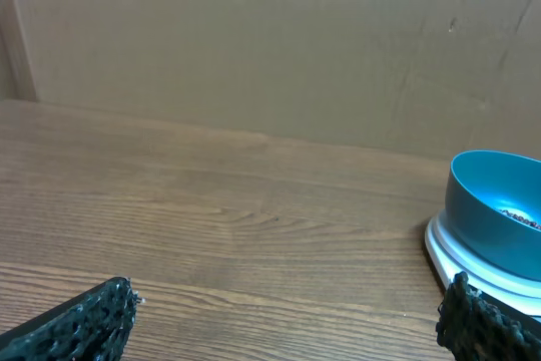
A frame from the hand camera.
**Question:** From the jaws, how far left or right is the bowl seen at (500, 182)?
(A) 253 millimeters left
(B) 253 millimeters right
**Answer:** B

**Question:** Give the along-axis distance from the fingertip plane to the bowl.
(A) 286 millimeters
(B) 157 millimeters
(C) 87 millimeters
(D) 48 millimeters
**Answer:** A

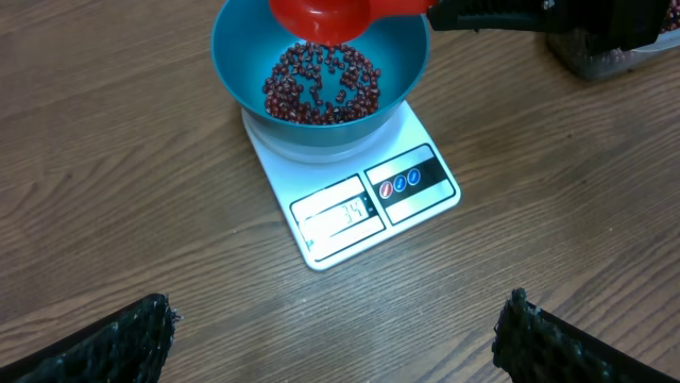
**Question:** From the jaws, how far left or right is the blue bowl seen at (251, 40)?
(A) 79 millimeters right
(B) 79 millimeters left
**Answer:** B

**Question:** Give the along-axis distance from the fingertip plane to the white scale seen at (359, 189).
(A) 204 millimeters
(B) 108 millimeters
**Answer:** A

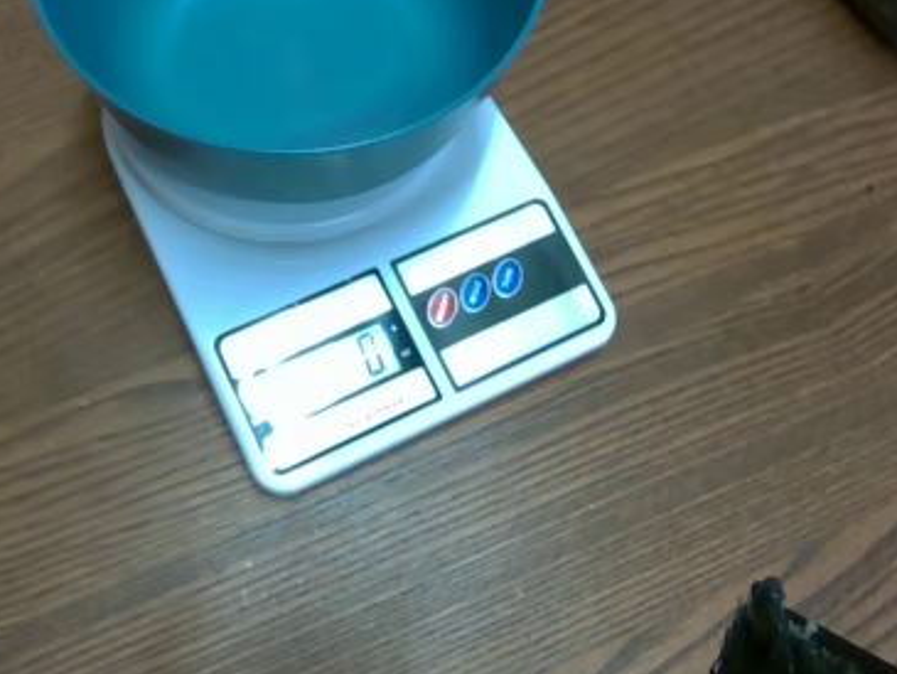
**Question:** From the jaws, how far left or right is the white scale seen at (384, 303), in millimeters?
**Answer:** 11 millimeters right

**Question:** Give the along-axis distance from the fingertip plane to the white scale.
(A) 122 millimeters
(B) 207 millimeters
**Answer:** B

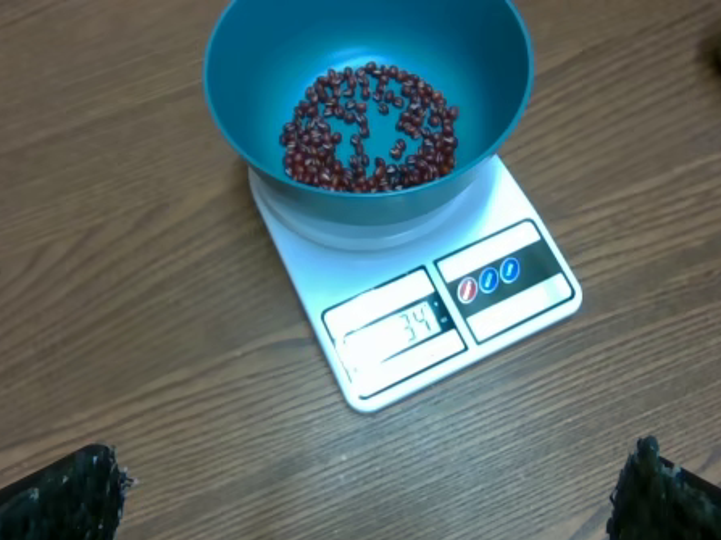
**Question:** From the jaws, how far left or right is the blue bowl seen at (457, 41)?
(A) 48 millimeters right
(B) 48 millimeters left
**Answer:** A

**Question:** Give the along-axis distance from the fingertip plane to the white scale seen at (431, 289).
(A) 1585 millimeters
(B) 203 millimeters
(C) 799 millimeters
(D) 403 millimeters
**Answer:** B

